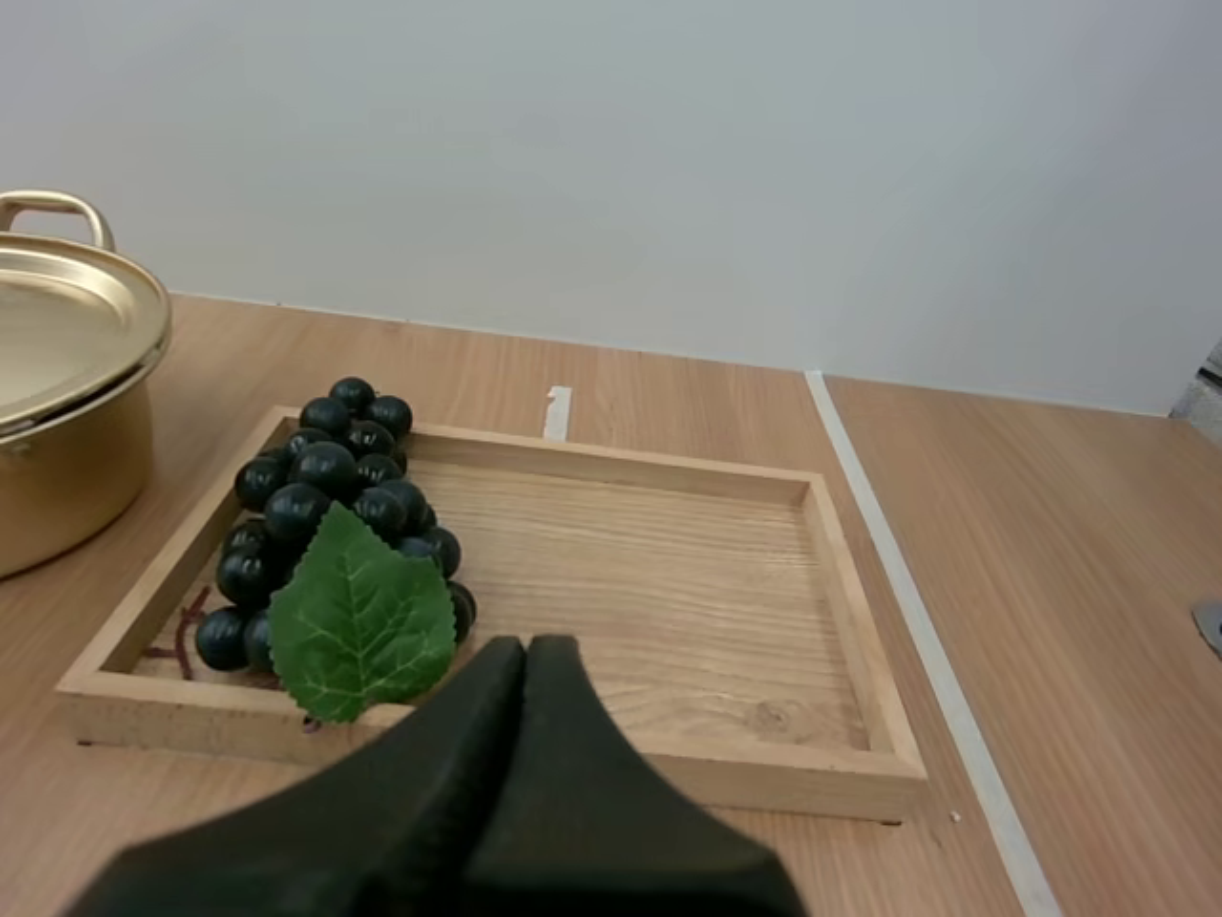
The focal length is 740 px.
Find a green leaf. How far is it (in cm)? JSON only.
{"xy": [363, 619], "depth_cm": 21.9}
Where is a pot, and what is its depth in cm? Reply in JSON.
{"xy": [83, 310], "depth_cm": 29.8}
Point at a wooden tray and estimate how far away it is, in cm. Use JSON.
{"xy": [701, 581], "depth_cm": 30.7}
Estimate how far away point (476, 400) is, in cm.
41.4
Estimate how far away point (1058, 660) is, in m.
0.309
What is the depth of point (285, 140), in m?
0.414
